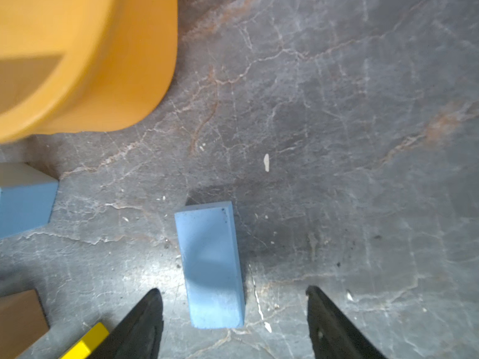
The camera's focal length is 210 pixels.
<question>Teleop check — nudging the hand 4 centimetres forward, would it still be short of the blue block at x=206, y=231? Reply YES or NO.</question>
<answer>NO</answer>
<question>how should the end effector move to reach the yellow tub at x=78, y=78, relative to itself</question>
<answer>4.0 centimetres left, then 8.6 centimetres up, then 0.6 centimetres back</answer>
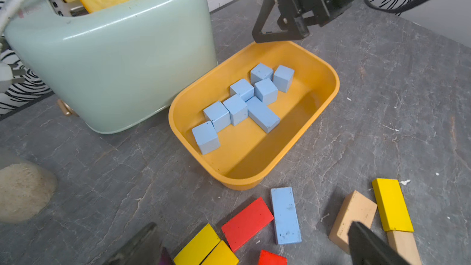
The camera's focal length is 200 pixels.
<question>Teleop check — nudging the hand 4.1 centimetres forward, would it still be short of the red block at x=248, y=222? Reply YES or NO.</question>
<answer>YES</answer>
